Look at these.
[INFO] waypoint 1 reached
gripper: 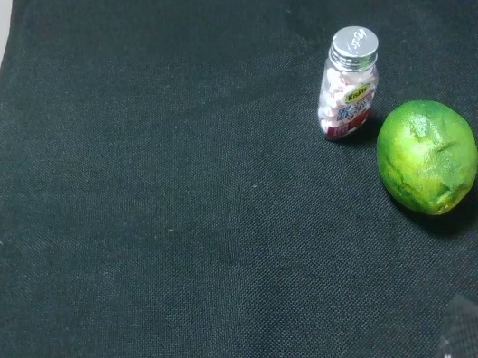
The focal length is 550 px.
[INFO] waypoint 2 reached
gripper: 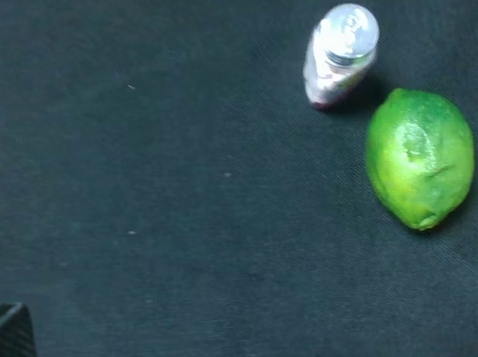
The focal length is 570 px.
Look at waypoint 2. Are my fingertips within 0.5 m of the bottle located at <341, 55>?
Yes
